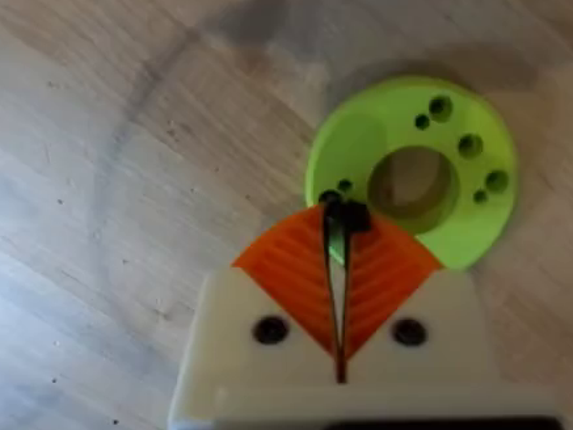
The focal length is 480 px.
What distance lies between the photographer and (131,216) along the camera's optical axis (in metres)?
0.225

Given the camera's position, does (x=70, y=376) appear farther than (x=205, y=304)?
Yes

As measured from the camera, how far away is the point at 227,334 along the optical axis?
14.4cm

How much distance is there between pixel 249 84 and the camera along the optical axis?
0.202 metres

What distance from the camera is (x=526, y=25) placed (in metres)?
0.188

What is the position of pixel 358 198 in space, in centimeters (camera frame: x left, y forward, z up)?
(-3.2, 21.0, 0.7)

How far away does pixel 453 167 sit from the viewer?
0.646ft

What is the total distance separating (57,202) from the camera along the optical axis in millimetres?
225

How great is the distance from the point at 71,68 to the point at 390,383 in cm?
17.5

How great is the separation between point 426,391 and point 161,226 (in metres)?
0.151

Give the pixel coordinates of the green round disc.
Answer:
(418, 168)

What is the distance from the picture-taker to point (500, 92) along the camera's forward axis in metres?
0.197

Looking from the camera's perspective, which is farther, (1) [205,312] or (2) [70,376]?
(2) [70,376]

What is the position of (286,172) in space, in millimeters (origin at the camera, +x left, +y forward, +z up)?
(0, 213, 19)

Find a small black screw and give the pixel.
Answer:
(348, 219)

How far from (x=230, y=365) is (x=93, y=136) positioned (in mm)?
130

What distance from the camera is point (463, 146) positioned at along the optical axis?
7.76 inches

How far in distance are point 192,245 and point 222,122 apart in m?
0.060
